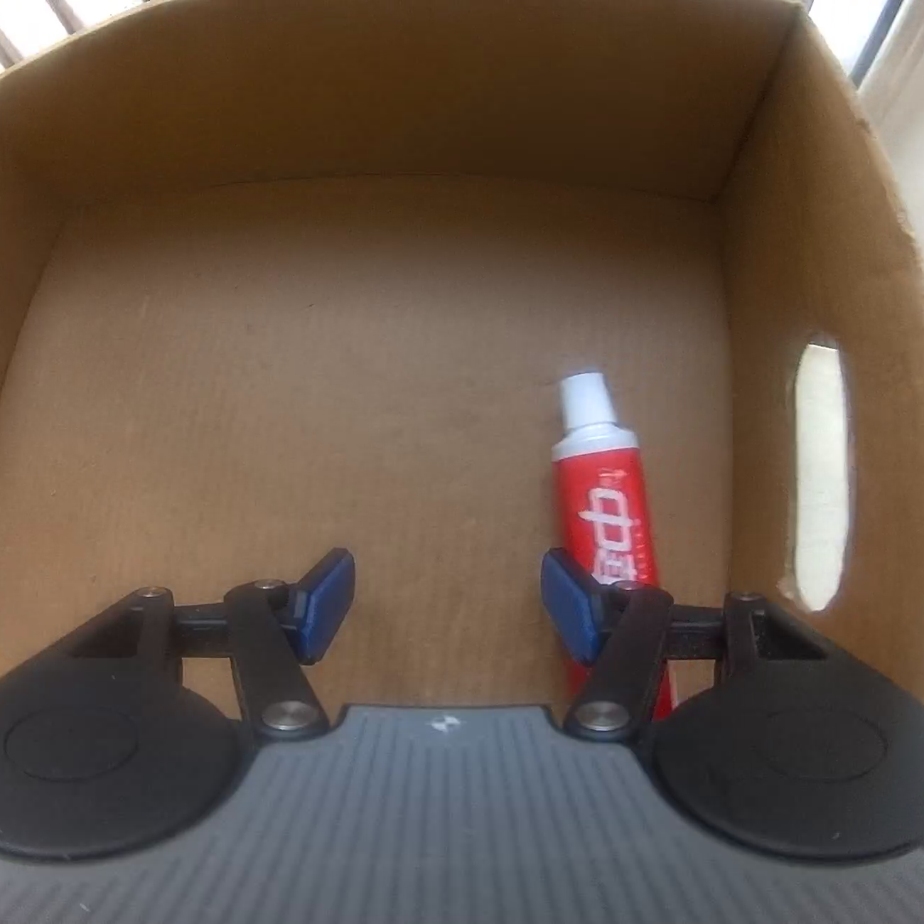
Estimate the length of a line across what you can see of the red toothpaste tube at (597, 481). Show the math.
Real span ≈ 2.6 cm
Edge pixels: (556, 487), (642, 475)
Apparent span = sqrt((642 - 556)^2 + (487 - 475)^2) = 87 px
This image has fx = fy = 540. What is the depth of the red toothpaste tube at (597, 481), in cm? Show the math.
Distance = focal length * real span / apparent span = 540 * 2.6 / 87 = 16.1 cm
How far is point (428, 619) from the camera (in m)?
0.180
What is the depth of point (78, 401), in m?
0.224
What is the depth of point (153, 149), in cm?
19.2
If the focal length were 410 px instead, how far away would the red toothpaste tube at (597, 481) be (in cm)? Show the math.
Distance = focal length * real span / apparent span = 410 * 2.6 / 87 = 12.3 cm
